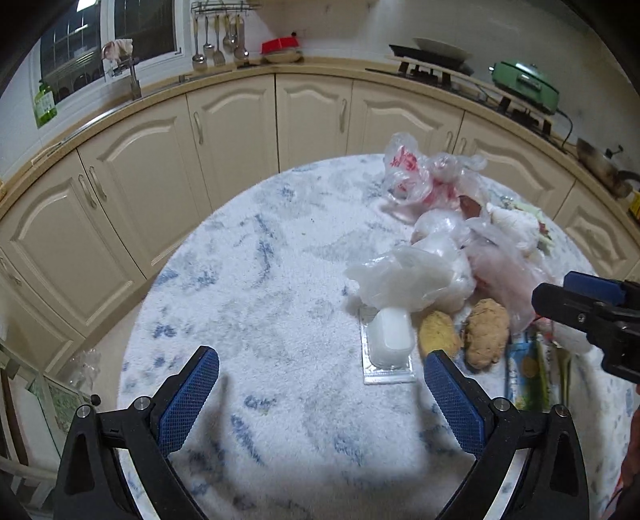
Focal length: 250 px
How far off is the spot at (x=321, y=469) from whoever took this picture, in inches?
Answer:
Its depth is about 5.2 inches.
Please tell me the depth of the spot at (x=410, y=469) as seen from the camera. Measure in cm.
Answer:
12.9 centimeters.
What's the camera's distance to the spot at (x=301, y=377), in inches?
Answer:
About 6.7 inches from the camera.
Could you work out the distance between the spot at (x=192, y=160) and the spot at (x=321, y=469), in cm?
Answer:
Around 101.0 centimeters.
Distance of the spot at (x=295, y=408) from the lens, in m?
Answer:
The depth is 0.156 meters.
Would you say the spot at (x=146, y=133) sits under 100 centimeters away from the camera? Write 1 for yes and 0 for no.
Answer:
1
